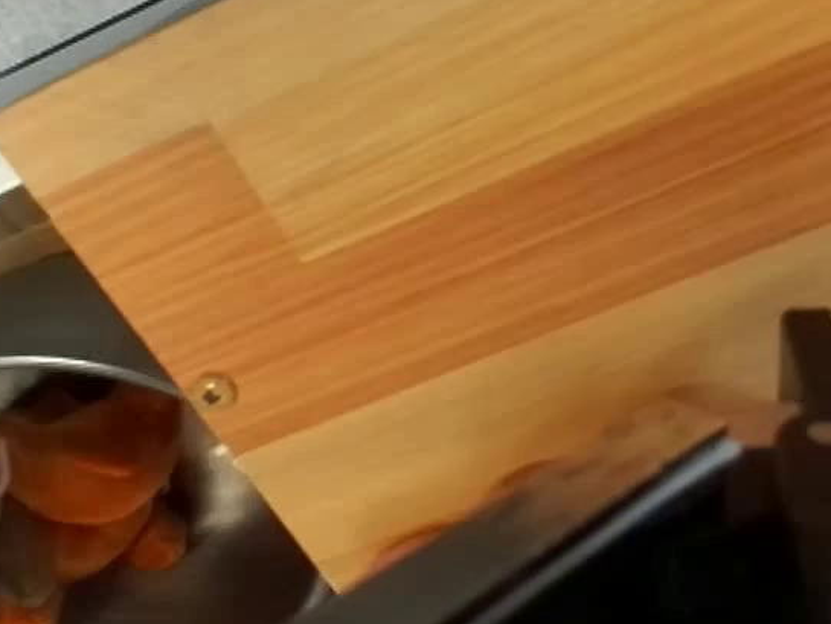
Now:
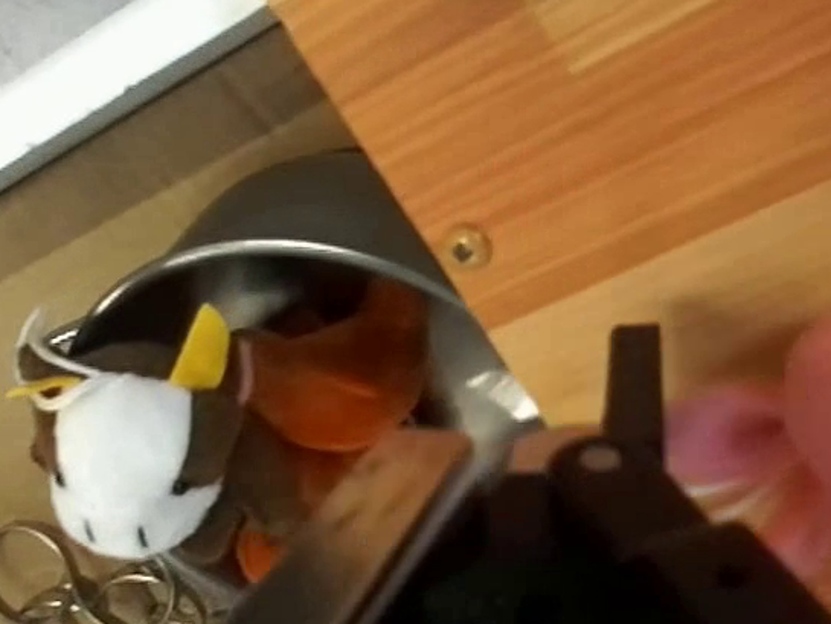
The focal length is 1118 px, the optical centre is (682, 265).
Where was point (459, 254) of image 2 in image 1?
[208, 397]
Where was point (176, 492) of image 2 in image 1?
out of view
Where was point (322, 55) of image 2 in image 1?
[80, 239]
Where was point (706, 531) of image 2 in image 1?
on the gripper
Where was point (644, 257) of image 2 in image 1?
[367, 400]
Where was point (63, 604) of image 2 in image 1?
out of view
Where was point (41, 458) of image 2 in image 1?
out of view
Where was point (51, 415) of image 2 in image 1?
out of view
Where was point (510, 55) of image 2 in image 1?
[250, 246]
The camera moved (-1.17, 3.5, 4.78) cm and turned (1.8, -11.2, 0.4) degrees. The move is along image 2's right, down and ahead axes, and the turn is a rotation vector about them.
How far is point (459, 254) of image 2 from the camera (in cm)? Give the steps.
In image 1: (208, 397)
Lens distortion: small
Without the rotation = (208, 397) rotated by (-1.8, 11.2, -0.4) degrees = (449, 426)
Shift in y = 426 - 254 = 172 px
Pixels from centre = 426 - 265 = 161 px
Depth = (focal length · move down - pixels from centre · move ahead) / shift = (1118 · 3.5 - 161 · 4.78) / 172 = (3913 - 769.58) / 172 = 3143.42 / 172 = 18.3 cm
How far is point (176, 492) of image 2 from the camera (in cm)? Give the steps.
In image 1: out of view, so can't triangulate
Depth by eye ≈ 23.3 cm
